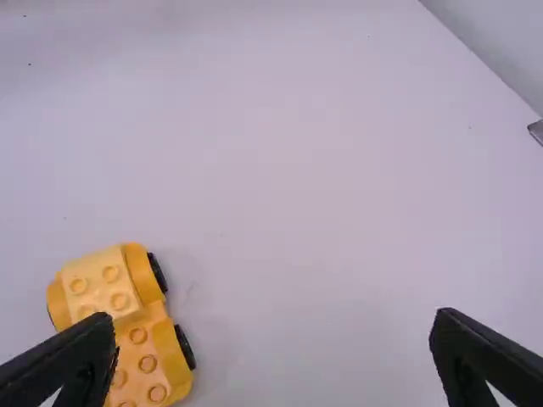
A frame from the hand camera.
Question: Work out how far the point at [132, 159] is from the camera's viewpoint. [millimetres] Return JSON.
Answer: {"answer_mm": 257}

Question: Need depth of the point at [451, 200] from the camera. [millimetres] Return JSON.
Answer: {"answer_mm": 273}

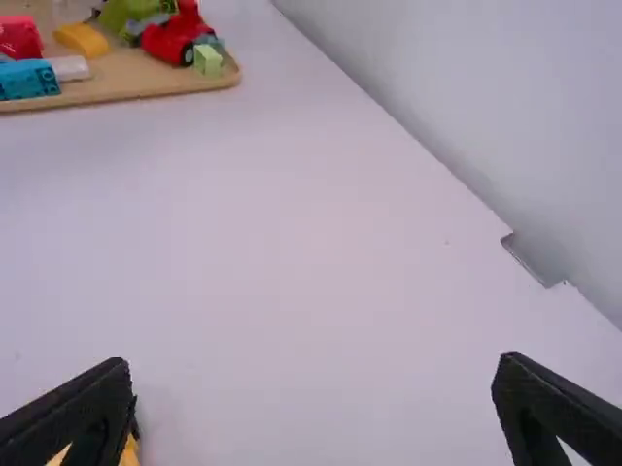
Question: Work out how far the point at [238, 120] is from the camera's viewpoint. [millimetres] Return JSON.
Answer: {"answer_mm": 436}

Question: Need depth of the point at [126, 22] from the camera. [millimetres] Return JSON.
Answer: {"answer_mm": 467}

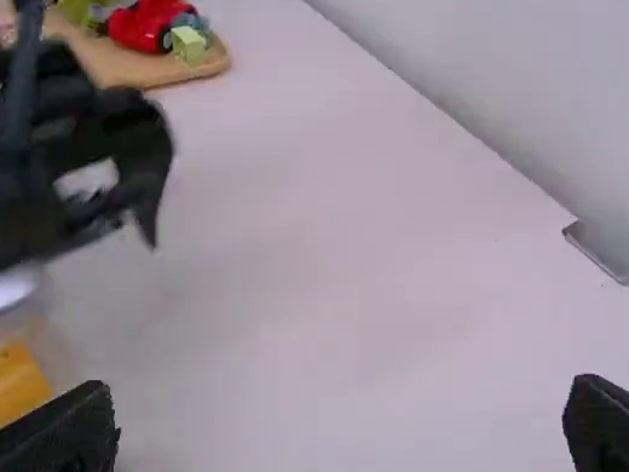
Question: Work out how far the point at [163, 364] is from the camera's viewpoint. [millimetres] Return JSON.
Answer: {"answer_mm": 284}

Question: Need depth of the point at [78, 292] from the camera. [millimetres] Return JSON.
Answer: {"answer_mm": 312}

